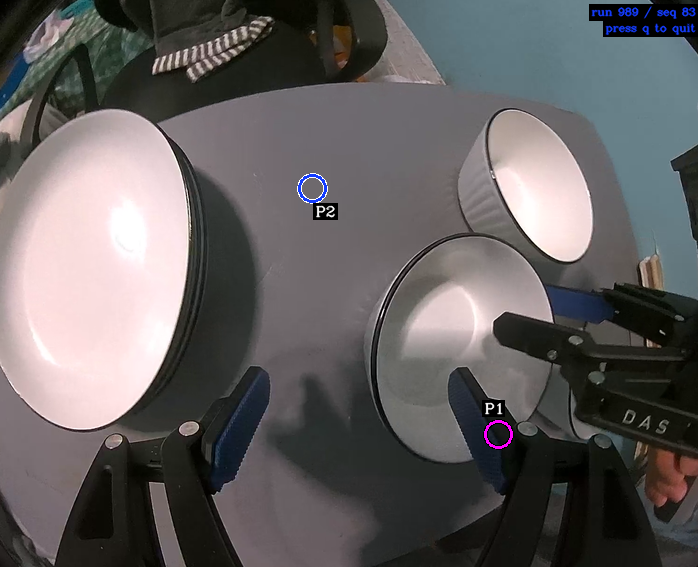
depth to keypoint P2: 0.18 m
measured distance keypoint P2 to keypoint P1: 0.17 m
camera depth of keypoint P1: 0.07 m
